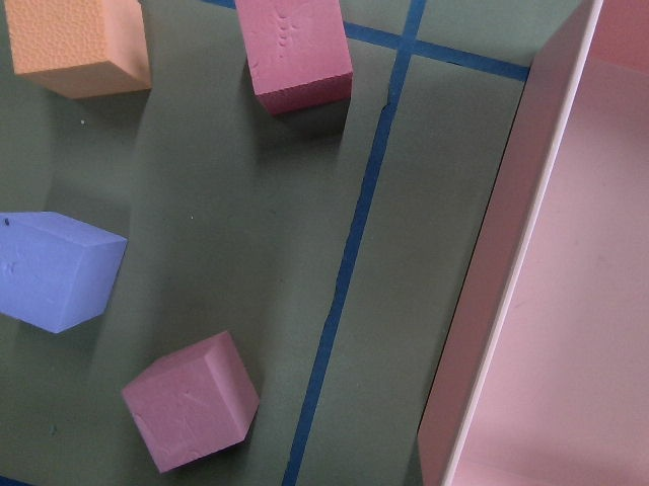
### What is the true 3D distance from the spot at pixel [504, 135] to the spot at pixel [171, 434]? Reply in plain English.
Straight line: 29.6 centimetres.

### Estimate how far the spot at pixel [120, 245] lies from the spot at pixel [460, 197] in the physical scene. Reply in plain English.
Roughly 24.4 centimetres in a straight line.

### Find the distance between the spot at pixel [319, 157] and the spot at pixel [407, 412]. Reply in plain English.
I get 19.6 centimetres.

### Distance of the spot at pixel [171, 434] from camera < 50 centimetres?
yes

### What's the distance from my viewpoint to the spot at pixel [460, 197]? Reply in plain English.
Its depth is about 33.2 centimetres.

